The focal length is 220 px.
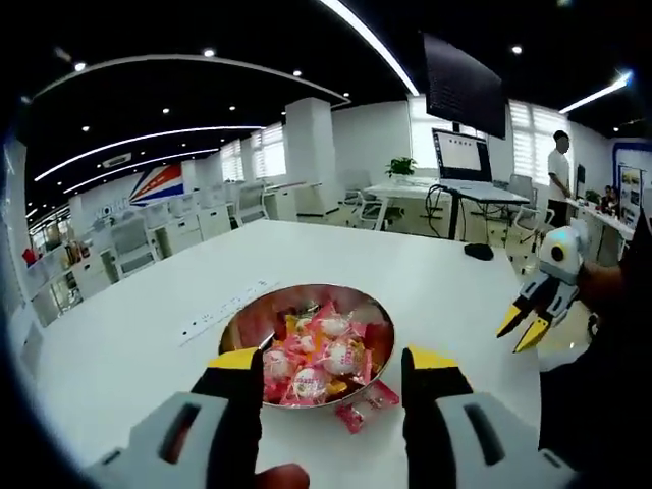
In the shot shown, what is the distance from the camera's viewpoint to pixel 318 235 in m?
0.82

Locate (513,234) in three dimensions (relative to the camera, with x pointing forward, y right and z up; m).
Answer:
(2.666, 3.049, 0.229)

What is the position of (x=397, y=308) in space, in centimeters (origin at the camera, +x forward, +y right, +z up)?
(38.2, 12.2, -11.3)

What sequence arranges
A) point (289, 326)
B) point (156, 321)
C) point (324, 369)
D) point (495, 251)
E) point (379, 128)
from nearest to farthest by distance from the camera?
point (324, 369)
point (289, 326)
point (156, 321)
point (495, 251)
point (379, 128)

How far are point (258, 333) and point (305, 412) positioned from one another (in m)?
0.12

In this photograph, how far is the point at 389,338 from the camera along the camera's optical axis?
21.7 cm

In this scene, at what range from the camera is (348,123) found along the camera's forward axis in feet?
15.00

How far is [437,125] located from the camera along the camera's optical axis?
3648mm

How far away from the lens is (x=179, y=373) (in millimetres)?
237

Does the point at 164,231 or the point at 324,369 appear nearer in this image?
the point at 324,369

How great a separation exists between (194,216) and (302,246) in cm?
183.6

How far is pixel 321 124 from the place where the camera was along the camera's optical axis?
3.87 meters

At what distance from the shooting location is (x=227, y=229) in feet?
7.57

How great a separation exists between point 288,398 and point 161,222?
2.25m

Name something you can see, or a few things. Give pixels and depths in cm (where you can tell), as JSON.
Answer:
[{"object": "pink wrapped marshmallow", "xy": [359, 412], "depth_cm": 18.5}, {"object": "monitor", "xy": [460, 158], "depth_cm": 75.2}, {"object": "person", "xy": [559, 178]}, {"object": "white power strip", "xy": [226, 307], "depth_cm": 41.7}, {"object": "steel bowl", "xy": [250, 318], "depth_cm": 26.9}]

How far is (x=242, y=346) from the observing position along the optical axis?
0.24m

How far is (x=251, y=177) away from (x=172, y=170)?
2.78 m

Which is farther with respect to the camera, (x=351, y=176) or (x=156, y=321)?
(x=351, y=176)
